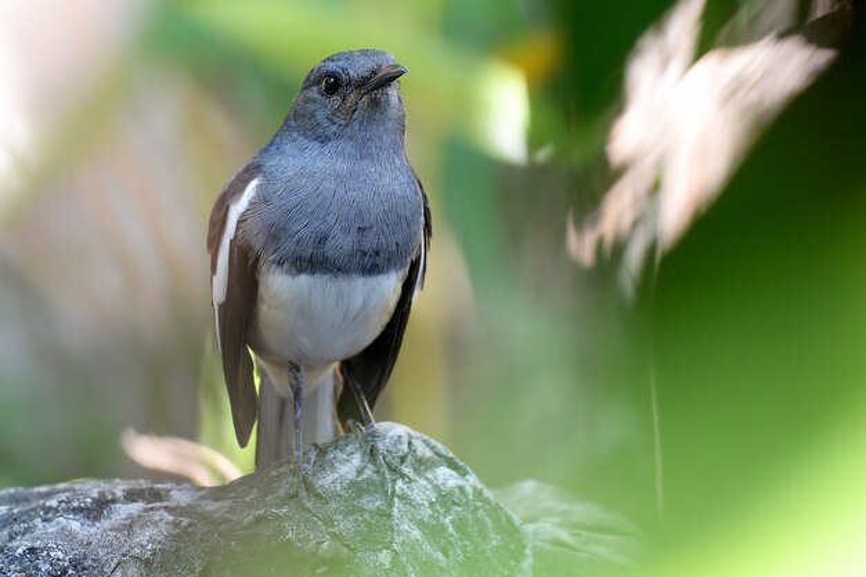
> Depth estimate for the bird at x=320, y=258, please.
46.6 cm
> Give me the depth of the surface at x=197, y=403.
55.8 cm
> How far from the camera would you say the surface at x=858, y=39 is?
21.3 cm
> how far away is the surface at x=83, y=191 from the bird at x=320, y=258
14.3 cm
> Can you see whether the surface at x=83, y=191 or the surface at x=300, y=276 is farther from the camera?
the surface at x=83, y=191
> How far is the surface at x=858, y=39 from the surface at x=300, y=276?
28.0 cm
